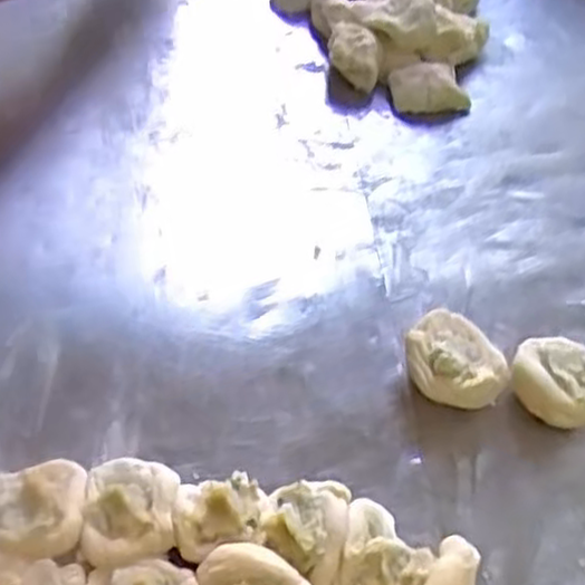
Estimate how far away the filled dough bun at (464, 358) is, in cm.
43.2
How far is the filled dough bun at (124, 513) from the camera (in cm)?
37.4
